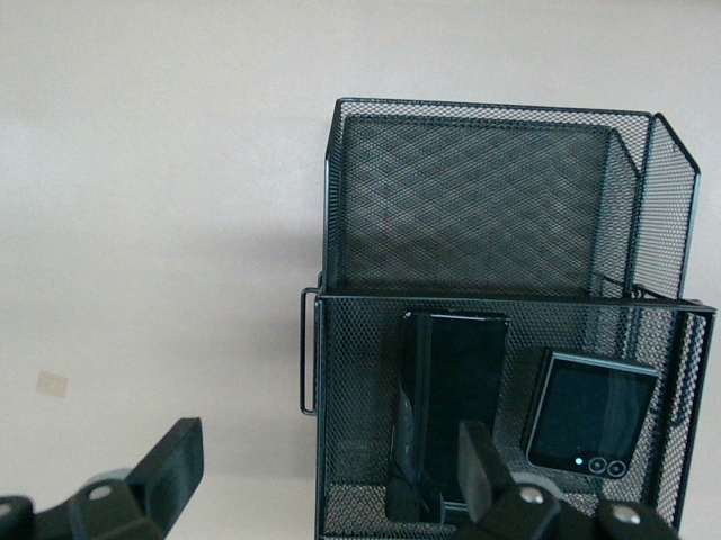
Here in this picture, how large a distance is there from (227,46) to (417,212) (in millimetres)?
228

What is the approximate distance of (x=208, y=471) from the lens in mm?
454

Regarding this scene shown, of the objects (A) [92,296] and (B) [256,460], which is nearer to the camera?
(A) [92,296]

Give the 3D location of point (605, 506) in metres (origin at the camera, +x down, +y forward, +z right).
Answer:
(0.054, 0.100, 0.056)

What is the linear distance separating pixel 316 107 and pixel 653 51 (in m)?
0.309

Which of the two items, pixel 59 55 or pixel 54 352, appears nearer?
pixel 59 55

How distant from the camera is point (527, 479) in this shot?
0.953 ft

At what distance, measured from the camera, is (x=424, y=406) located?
0.295m

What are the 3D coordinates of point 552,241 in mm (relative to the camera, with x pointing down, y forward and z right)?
(-29, 412, 179)

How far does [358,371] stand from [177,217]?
0.778 ft

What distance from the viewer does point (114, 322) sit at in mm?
429

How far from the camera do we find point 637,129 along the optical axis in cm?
34.6

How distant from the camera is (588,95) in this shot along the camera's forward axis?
0.395 metres

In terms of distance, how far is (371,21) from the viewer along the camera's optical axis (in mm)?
386

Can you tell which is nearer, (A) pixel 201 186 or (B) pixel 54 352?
(A) pixel 201 186

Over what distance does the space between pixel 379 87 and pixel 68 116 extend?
0.287 m

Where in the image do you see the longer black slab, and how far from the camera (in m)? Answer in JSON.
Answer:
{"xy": [444, 423], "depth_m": 0.296}

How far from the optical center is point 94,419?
44.5cm

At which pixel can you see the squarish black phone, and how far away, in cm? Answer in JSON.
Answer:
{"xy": [593, 416], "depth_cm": 29.1}
